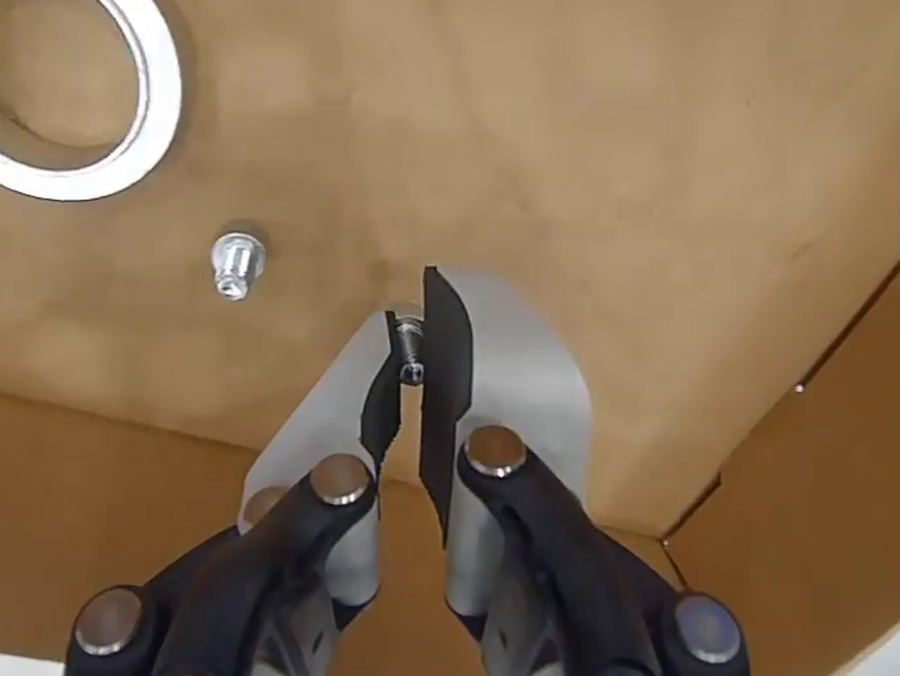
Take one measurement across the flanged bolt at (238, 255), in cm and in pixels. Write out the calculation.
Physical size ≈ 1.6 cm
Edge pixels: (238, 230), (238, 300)
Size in the image = 300 − 230 = 70 px
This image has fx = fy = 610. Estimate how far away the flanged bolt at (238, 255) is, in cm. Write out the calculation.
Distance = focal length × physical size ÷ size in the image = 610 × 1.6 ÷ 70 = 13.9 cm
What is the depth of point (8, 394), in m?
0.156
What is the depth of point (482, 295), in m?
0.111
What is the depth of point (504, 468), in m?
0.084
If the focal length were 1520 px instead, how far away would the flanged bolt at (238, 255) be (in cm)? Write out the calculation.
Distance = focal length × physical size ÷ size in the image = 1520 × 1.6 ÷ 70 = 34.7 cm
